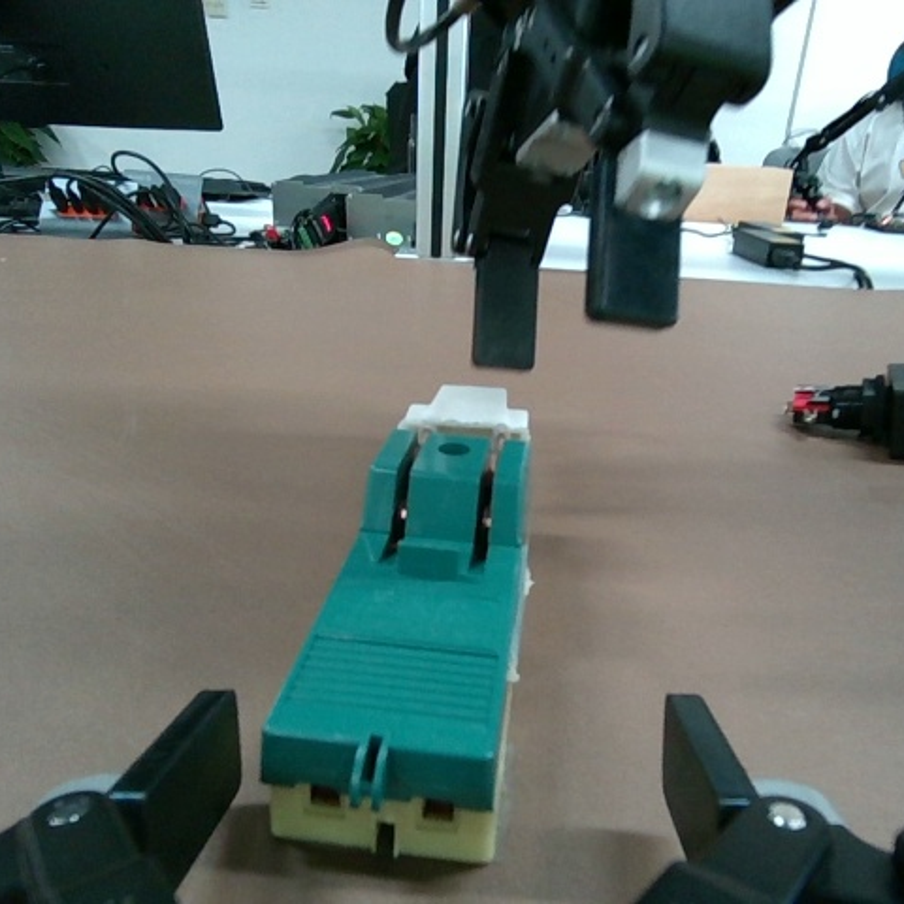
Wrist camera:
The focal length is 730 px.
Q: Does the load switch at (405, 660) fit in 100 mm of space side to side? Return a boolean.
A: True
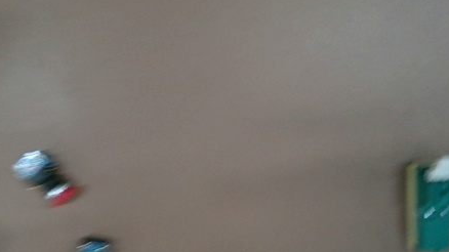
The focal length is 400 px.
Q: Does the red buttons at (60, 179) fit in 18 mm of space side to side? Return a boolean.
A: False
